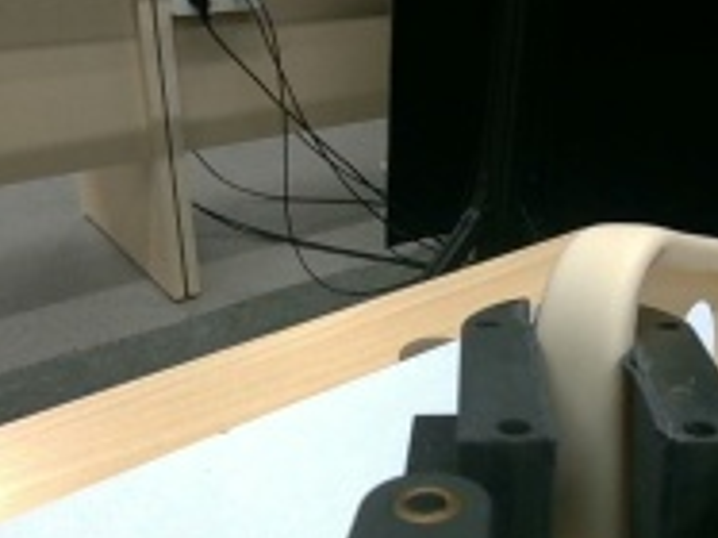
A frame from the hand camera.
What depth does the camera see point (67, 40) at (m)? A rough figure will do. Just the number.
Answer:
1.6
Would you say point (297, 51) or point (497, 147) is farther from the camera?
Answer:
point (297, 51)
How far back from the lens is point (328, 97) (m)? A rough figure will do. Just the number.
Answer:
1.8
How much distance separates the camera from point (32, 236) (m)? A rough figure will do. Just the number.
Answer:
2.2
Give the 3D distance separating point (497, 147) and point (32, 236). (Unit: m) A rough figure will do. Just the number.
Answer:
1.2
